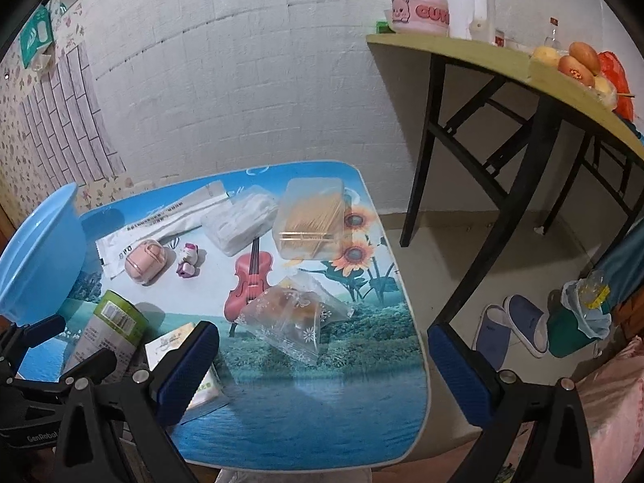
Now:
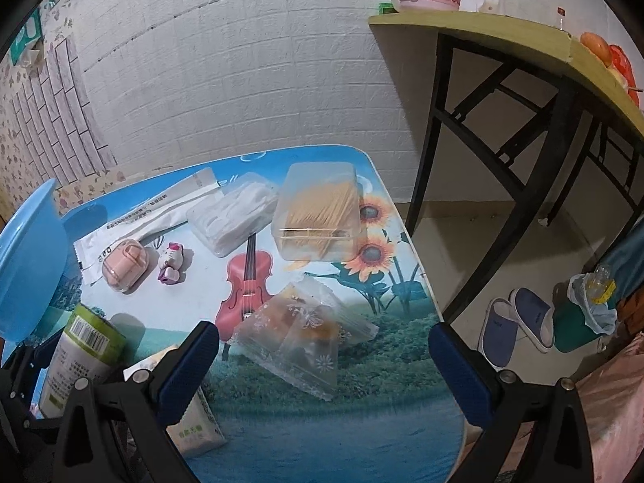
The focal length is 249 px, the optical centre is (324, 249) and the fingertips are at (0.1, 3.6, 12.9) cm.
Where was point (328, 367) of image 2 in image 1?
[312, 337]
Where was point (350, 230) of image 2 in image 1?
[337, 235]
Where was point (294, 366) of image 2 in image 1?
[287, 338]
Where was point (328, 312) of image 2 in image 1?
[315, 297]
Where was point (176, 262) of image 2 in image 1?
[192, 259]
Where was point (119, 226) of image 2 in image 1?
[138, 228]
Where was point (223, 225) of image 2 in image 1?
[233, 229]
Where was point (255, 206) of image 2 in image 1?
[259, 214]
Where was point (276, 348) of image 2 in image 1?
[273, 324]
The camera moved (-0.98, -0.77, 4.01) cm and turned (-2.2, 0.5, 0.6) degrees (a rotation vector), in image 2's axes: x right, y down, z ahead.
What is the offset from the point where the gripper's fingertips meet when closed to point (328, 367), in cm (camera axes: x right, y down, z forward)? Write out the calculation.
In image 1: (312, 337)
Lens distortion: too large to triangulate
Depth ~ 11.3 cm
Right of the camera ~ 0.2 cm
Down from the camera ~ 5.8 cm
Offset = (right, down, depth) - fingertips = (0.2, 5.8, 11.3) - (0.1, 3.6, 12.9) = (0.1, 2.2, -1.6) cm
Is that point where the fingertips would close? maybe
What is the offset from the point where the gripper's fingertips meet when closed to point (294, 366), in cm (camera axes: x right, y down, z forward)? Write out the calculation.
In image 1: (287, 338)
Lens distortion: too large to triangulate
Depth ~ 11.7 cm
Right of the camera ~ -1.5 cm
Down from the camera ~ 6.0 cm
Offset = (right, down, depth) - fingertips = (-1.5, 6.0, 11.7) - (0.1, 3.6, 12.9) = (-1.6, 2.4, -1.2) cm
Is that point where the fingertips would close? no
